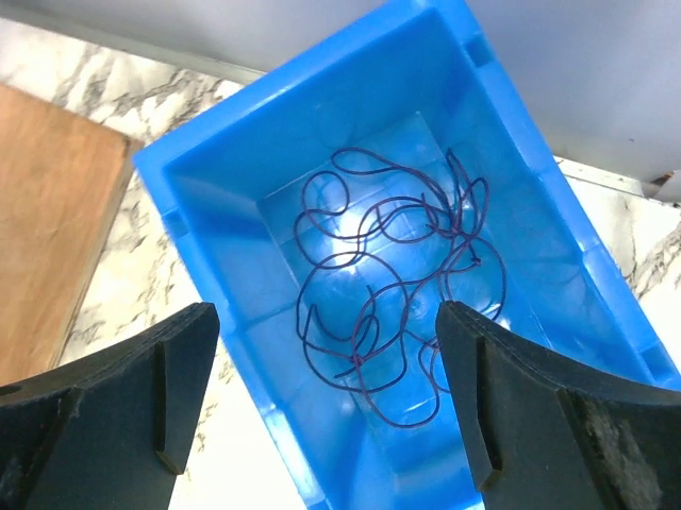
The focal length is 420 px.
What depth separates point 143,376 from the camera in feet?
0.311

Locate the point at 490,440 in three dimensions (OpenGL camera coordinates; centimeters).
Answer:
(3.6, -4.5, -10.1)

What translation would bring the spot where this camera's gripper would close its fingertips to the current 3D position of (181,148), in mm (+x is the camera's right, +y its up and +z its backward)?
(-64, 67, -30)

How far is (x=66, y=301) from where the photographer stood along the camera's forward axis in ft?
0.958

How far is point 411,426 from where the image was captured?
273 mm

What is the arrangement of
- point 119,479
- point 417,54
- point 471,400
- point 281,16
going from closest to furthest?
point 119,479, point 471,400, point 417,54, point 281,16

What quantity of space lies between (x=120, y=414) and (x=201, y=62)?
277 mm

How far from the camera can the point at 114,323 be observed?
0.984 ft

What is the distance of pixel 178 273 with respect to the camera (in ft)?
0.966

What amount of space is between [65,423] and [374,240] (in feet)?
0.716

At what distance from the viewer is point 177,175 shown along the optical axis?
0.615 feet

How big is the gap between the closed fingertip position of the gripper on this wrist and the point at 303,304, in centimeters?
13.1

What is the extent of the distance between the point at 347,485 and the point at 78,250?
240 mm

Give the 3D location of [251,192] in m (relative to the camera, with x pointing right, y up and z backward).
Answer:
(-0.057, 0.040, -0.262)

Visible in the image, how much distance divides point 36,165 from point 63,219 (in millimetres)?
44

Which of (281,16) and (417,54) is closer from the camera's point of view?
(417,54)

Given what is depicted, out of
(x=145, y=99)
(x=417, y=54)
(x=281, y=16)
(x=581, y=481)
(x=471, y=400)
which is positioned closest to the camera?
(x=581, y=481)

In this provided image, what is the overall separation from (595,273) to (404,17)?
0.409 ft

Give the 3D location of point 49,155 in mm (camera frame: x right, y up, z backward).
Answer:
(-209, 72, -294)

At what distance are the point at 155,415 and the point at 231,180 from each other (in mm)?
151

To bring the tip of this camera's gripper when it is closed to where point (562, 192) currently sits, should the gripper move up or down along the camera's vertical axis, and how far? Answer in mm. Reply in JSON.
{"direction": "up", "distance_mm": 44}

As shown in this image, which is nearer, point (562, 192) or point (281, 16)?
point (562, 192)

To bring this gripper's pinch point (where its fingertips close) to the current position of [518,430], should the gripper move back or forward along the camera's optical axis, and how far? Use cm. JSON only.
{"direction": "back", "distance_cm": 6.4}

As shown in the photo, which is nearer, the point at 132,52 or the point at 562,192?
the point at 562,192

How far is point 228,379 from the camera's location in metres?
0.290

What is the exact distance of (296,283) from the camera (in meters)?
0.279

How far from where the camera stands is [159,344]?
0.103 metres
